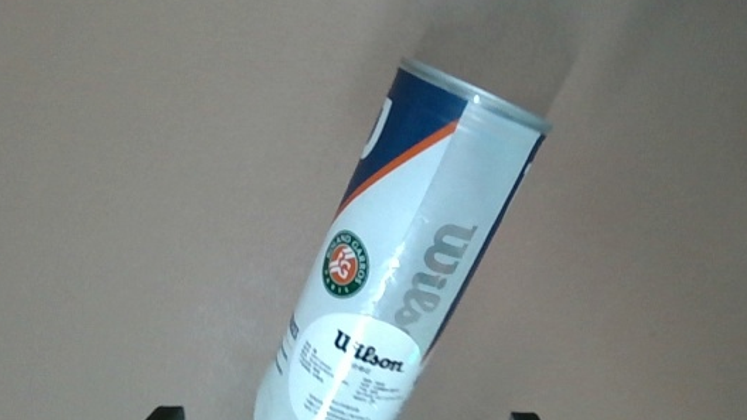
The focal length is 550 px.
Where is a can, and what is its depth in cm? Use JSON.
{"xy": [449, 153], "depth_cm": 21.9}
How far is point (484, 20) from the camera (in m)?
0.272
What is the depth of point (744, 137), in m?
0.278
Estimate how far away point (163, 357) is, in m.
0.340
